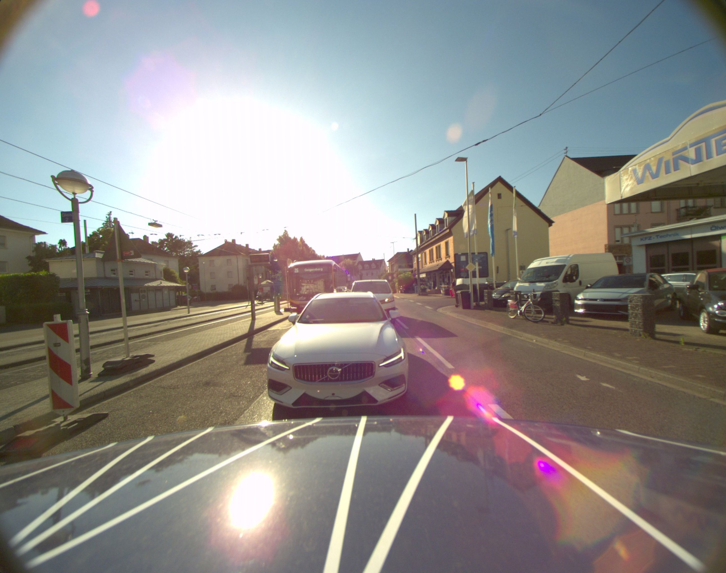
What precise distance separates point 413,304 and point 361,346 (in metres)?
17.4

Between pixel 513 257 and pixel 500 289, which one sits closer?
pixel 500 289

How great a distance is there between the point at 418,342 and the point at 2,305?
3030cm

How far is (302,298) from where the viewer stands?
14.0m

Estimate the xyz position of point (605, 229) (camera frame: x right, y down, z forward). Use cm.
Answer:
(2781, -687, 2944)

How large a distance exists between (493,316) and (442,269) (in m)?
18.6

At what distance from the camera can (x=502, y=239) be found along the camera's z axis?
94.9ft

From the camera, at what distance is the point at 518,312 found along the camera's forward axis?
9600 mm

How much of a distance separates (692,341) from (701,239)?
1362 centimetres

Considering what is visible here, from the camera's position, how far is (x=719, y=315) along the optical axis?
549 cm

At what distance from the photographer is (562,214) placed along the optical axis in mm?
35432

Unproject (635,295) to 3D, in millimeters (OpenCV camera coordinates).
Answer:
(8626, 183, 8114)

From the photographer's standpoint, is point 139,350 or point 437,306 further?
point 437,306

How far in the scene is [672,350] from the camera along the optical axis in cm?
534

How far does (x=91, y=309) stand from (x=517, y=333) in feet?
110

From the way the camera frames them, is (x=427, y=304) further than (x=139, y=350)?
Yes

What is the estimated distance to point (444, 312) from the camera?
14.8 metres

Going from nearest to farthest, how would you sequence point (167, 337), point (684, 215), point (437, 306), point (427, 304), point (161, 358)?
point (161, 358)
point (167, 337)
point (437, 306)
point (427, 304)
point (684, 215)

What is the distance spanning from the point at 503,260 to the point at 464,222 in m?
16.4

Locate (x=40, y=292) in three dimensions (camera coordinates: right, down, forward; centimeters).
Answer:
(-2413, 21, 1898)

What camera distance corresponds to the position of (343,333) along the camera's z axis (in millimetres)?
3926

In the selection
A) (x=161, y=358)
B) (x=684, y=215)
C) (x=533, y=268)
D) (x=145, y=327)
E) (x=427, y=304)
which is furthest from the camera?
(x=684, y=215)

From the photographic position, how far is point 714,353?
5001 mm
